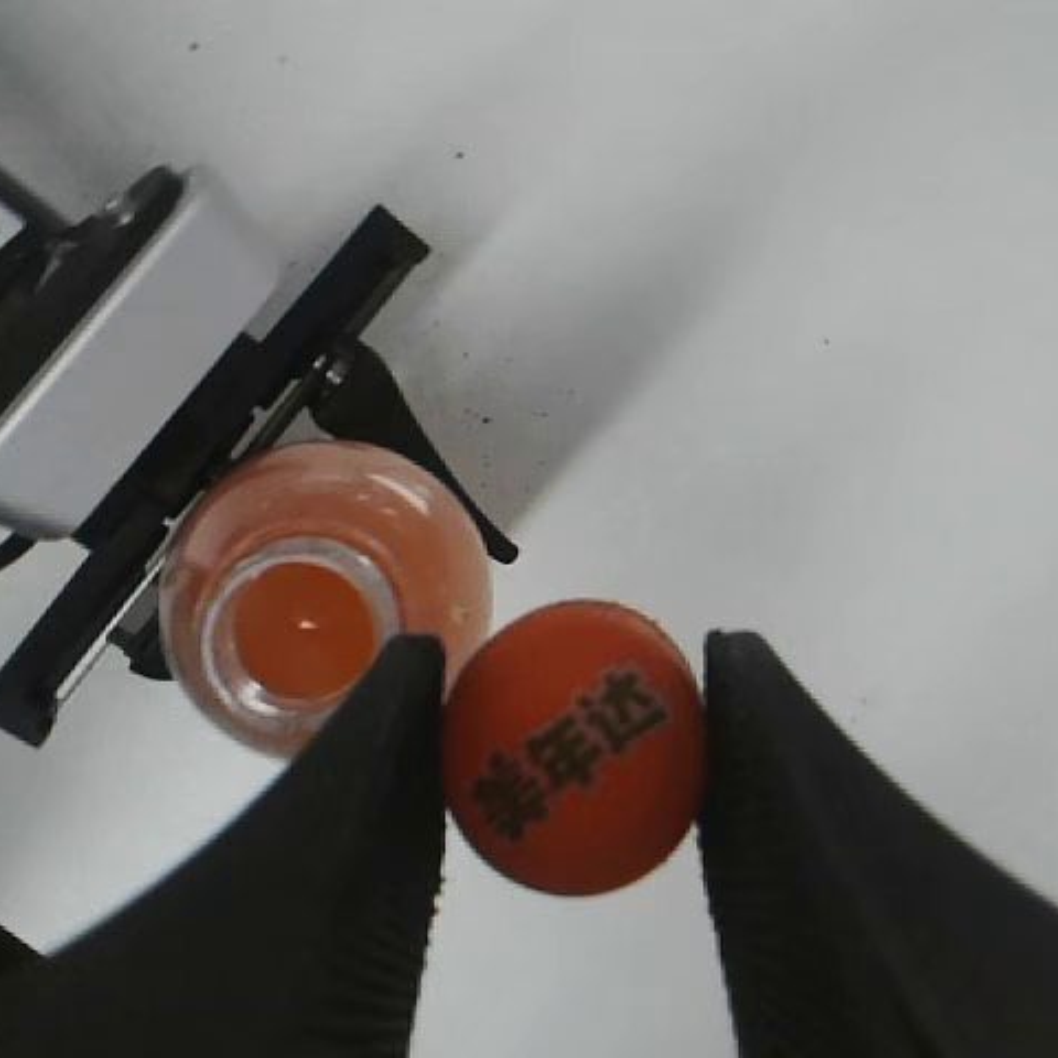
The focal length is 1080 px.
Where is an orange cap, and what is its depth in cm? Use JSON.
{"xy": [574, 743], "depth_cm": 10.5}
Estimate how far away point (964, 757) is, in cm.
40.0
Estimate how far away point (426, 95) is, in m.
0.387
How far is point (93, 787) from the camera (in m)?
0.369
